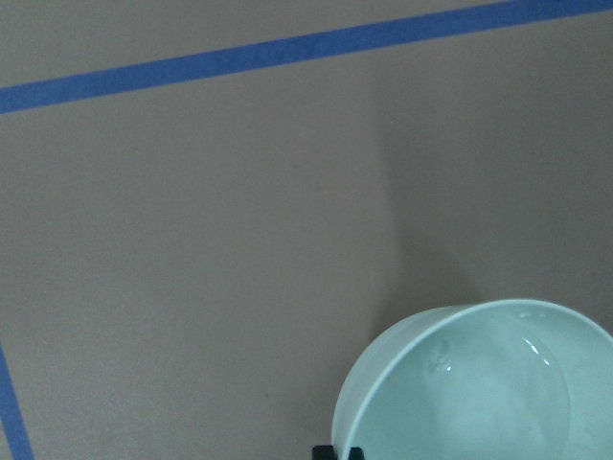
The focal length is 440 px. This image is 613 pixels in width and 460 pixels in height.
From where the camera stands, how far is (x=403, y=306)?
206 mm

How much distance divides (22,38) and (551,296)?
260 millimetres

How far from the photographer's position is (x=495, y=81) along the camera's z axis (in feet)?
0.629

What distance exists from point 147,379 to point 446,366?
0.456ft

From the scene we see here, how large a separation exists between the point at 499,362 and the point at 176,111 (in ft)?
0.592

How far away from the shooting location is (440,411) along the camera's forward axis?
20.4 cm

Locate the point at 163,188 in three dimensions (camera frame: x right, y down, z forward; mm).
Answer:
(-63, -19, 196)

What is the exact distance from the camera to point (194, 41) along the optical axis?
0.613ft

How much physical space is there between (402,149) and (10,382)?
0.695 feet

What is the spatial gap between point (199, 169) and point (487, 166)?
0.416 feet

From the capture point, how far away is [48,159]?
0.193m

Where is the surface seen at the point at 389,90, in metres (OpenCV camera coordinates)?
(0.036, -0.061, 0.191)

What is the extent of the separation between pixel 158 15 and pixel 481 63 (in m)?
0.138

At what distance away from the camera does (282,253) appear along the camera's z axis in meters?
0.201

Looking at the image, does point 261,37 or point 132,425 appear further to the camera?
point 132,425

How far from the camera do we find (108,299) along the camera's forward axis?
20.4 centimetres

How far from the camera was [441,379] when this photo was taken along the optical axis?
202 mm

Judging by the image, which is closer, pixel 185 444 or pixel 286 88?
pixel 286 88

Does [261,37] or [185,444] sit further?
[185,444]

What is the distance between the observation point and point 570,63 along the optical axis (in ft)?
0.631

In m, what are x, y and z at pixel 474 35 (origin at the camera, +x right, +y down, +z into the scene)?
(0.071, -0.083, 0.189)
